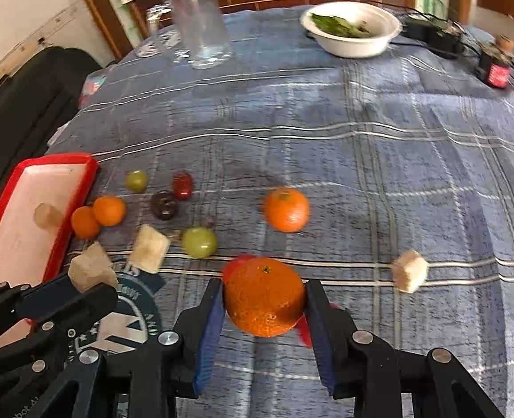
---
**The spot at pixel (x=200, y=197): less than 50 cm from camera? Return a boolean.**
true

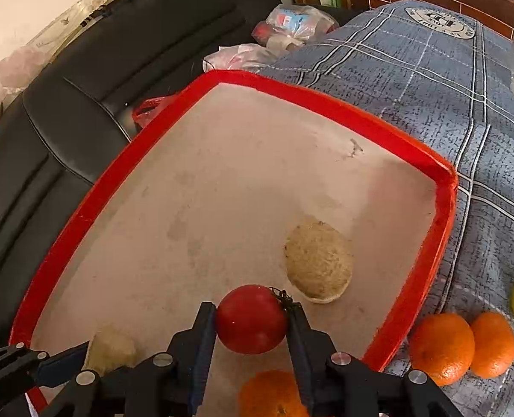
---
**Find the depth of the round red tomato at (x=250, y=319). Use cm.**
9.8 cm

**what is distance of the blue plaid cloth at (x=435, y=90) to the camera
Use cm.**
19.8 cm

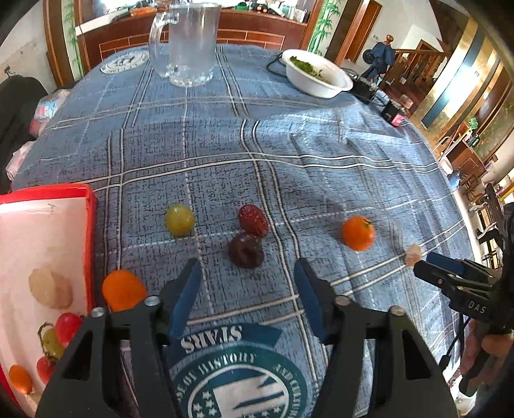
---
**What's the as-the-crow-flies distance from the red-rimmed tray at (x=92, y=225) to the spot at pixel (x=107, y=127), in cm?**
16.3 cm

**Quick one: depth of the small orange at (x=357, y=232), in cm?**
16.8 cm

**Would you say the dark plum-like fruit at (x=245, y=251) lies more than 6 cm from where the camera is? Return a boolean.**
true

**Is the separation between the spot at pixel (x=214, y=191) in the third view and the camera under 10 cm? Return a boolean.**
false

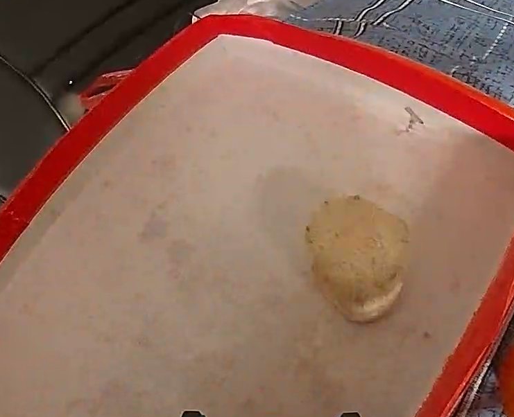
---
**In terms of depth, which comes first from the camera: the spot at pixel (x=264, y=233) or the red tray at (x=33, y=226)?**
the spot at pixel (x=264, y=233)

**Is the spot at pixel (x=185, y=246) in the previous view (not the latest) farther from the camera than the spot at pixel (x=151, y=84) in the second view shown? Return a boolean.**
false

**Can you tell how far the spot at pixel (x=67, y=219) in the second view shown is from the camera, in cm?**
66.3 cm

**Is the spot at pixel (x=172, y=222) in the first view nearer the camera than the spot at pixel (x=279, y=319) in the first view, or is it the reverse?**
the spot at pixel (x=279, y=319) in the first view

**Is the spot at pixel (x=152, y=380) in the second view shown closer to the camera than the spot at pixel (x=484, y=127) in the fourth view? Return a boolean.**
true

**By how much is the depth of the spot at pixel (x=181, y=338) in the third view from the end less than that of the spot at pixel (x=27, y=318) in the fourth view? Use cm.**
9.6 cm

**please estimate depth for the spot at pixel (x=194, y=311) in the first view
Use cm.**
9.3 cm

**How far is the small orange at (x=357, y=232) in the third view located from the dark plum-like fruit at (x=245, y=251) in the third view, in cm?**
10.9 cm

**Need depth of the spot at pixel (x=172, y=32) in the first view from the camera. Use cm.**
54.4 cm

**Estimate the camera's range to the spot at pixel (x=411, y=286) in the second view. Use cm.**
11.1 cm

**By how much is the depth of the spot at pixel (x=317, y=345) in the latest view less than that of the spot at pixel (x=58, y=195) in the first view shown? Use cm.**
17.0 cm

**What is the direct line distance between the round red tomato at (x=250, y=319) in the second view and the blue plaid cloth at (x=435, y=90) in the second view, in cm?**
26.3 cm

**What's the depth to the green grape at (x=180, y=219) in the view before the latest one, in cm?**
15.1 cm

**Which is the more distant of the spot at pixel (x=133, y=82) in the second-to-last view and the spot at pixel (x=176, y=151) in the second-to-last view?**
the spot at pixel (x=133, y=82) in the second-to-last view

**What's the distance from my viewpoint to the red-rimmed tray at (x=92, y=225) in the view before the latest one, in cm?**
12.6 cm

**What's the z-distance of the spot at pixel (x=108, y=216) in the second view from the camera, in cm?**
18.2 cm

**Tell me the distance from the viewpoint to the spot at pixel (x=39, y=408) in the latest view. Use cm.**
15.2 cm

